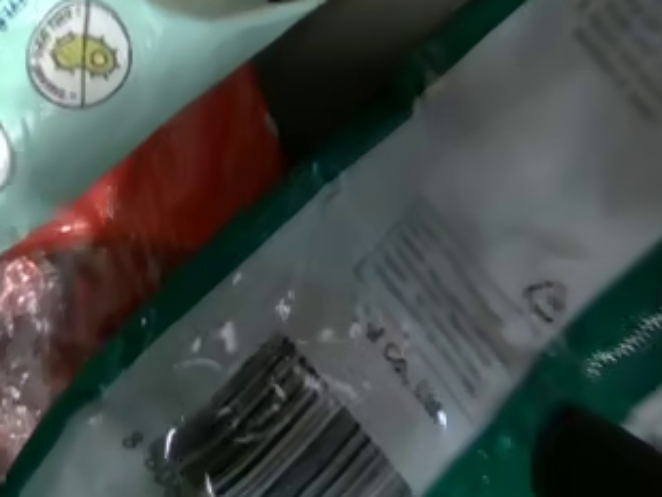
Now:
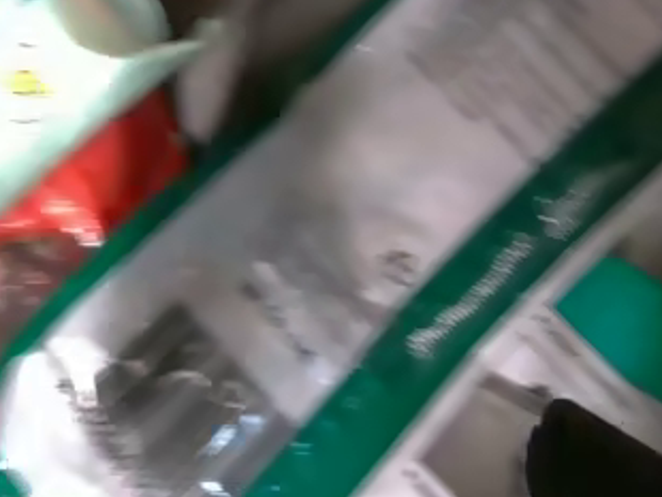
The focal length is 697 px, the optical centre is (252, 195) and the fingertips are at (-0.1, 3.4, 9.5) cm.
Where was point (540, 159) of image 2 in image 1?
out of view
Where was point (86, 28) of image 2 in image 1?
out of view
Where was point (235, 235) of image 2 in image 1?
[349, 255]
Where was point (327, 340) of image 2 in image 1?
[456, 389]
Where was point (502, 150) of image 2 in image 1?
out of view
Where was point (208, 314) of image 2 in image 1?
[311, 354]
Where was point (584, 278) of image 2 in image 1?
out of view
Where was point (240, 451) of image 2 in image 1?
out of view
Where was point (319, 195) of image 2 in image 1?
[453, 208]
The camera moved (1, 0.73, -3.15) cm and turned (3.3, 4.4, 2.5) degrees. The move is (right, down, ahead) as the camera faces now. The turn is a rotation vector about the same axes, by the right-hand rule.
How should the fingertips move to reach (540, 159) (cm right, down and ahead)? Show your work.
Same point in image 1: out of view, so can't triangulate
Estimated depth ≈ 15.8 cm
Right of the camera = (x - centre x) * depth / focal length = (540 - 252) * 15.8 / 697 = 6.5 cm
Down from the camera = (y - centre y) * depth / focal length = (159 - 195) * 15.8 / 697 = -0.8 cm
From the fingertips = (right, down, depth) - fingertips = (6.5, -0.8, 15.8) - (-0.1, 3.4, 9.5) = (6.6, -4.2, 6.3) cm
If I closed now, would that point be between the fingertips? no
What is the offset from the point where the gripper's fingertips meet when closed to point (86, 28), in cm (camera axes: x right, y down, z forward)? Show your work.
Same point in image 1: out of view, so can't triangulate
Estimated depth ≈ 11.8 cm
Right of the camera = (x - centre x) * depth / focal length = (86 - 252) * 11.8 / 697 = -2.8 cm
Down from the camera = (y - centre y) * depth / focal length = (28 - 195) * 11.8 / 697 = -2.8 cm
From the fingertips = (right, down, depth) - fingertips = (-2.8, -2.8, 11.8) - (-0.1, 3.4, 9.5) = (-2.7, -6.2, 2.3) cm
If I closed now, would that point be between the fingertips? no
